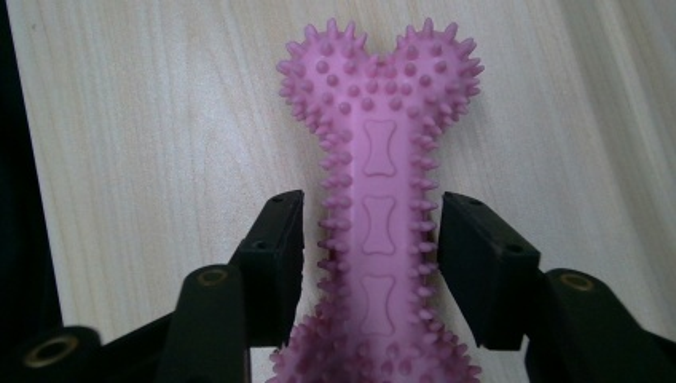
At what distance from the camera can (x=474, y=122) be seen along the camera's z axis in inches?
4.70

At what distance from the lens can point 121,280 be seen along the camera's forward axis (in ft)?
0.405

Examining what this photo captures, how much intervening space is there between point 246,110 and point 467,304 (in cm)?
9.5

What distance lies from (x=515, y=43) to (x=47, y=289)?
0.849ft

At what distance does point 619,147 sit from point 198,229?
0.147 metres

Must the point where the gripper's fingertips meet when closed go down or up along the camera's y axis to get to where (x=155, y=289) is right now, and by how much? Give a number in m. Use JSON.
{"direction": "down", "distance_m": 0.026}

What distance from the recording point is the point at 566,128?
117 millimetres

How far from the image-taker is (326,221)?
8.0 centimetres

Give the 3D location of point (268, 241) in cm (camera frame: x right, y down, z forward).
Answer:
(-1.4, 1.0, 7.2)

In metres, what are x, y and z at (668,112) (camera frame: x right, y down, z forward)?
(0.111, -0.027, 0.115)

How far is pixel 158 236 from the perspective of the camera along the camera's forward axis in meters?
0.124

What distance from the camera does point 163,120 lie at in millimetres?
126

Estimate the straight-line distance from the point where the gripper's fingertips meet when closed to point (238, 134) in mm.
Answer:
54

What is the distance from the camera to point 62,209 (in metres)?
0.126

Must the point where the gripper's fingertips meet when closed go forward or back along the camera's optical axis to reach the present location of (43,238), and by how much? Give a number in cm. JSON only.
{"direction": "forward", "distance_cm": 7.7}

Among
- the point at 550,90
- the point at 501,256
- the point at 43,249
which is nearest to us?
the point at 501,256

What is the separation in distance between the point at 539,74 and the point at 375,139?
0.078 m

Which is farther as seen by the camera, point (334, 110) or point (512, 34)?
point (512, 34)

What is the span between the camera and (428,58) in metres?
0.081

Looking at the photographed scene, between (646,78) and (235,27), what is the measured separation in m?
0.144

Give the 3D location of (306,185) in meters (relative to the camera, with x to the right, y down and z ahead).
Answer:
(-0.010, -0.002, 0.122)

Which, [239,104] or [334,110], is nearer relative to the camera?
[334,110]

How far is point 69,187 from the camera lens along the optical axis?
0.127 m

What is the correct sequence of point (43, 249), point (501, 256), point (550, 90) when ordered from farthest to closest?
point (43, 249) → point (550, 90) → point (501, 256)

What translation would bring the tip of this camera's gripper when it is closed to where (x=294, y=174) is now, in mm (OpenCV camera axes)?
(-24, -14, 10)

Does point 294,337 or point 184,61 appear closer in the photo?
point 294,337

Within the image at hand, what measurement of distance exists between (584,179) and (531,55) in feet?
0.152
